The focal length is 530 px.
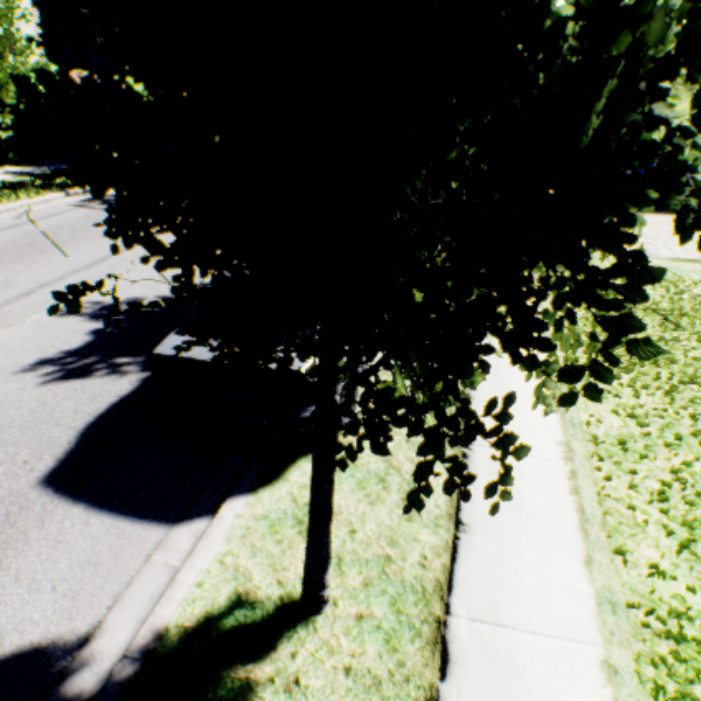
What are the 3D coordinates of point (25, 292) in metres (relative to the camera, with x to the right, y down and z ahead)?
(-5.10, -0.91, 9.04)

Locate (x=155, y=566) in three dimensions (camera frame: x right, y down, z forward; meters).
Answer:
(-1.54, 1.76, 4.46)

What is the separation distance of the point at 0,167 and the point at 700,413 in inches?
743

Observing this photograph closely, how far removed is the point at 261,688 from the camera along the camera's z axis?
3490mm

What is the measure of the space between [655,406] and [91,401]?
7.34 m

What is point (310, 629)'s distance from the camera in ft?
12.7

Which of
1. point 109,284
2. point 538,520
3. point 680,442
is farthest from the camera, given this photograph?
point 109,284

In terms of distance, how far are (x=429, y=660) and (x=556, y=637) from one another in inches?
40.0

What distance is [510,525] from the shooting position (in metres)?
4.84

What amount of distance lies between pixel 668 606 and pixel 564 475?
5.26 ft

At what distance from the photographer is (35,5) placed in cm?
182

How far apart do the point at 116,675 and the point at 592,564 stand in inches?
148

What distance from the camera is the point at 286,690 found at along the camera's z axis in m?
3.48

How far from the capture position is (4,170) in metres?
16.3

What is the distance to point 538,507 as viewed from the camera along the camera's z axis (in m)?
5.07

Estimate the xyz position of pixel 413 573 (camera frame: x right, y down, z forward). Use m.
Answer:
(0.55, 1.84, 4.32)

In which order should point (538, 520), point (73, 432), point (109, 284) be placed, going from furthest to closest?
point (109, 284), point (73, 432), point (538, 520)

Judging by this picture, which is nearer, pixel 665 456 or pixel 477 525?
pixel 477 525

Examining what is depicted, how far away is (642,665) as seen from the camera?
3752 mm

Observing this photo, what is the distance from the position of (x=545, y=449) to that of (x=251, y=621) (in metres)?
3.68

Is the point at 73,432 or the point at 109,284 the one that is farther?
the point at 109,284

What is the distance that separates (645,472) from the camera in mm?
5770
